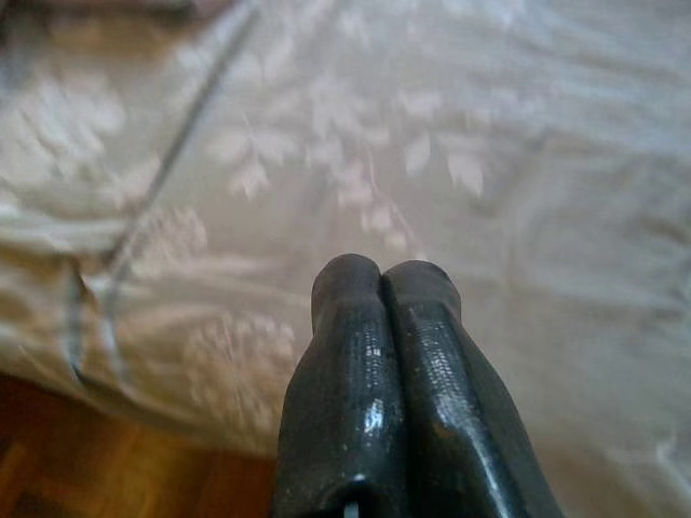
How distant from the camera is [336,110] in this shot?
0.38 m

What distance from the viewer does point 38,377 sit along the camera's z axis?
326mm

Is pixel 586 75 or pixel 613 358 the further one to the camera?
pixel 586 75

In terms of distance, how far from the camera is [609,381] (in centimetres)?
29.1

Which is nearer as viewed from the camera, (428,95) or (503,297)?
(503,297)

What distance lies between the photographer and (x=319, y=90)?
387mm

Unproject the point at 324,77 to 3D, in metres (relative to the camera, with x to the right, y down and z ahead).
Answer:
(-0.019, -0.165, 0.393)

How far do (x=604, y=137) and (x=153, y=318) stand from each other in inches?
15.46

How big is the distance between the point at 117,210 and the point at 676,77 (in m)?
0.51

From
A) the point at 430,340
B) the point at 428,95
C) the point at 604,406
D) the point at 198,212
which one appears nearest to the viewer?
the point at 430,340

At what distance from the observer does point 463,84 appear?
1.291 ft

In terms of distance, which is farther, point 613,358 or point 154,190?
point 154,190

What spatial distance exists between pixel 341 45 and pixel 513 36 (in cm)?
16.9

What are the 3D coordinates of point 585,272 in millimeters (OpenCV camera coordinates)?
(179, 10, 322)

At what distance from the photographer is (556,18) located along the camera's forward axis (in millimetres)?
432

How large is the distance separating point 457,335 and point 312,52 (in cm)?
39.8

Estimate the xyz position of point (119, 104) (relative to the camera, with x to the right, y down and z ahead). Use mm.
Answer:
(-194, -134, 373)

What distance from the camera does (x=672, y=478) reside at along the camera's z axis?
0.27 metres

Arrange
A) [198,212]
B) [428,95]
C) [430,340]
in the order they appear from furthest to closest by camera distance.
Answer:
1. [428,95]
2. [198,212]
3. [430,340]

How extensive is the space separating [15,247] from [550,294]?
0.39 m

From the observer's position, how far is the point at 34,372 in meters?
0.32

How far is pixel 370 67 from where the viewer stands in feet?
1.31

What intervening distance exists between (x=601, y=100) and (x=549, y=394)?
10.67 inches
